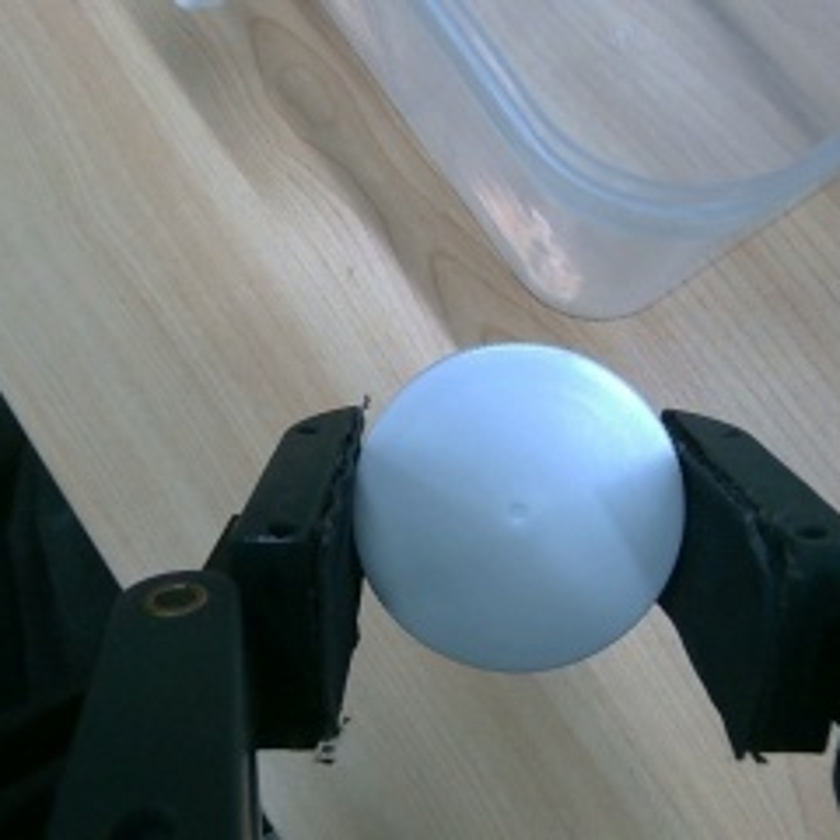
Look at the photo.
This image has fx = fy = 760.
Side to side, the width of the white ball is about 3.7cm.
